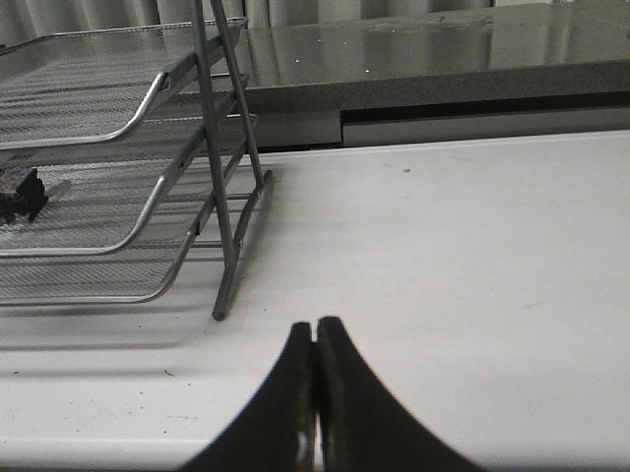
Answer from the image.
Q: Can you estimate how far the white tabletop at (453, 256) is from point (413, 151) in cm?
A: 24.5cm
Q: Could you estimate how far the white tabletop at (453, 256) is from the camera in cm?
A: 44.3cm
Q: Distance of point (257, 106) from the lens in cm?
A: 66.4cm
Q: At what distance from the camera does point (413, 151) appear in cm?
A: 65.2cm
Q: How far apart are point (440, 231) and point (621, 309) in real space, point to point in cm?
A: 16.4cm
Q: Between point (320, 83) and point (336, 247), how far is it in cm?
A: 27.2cm
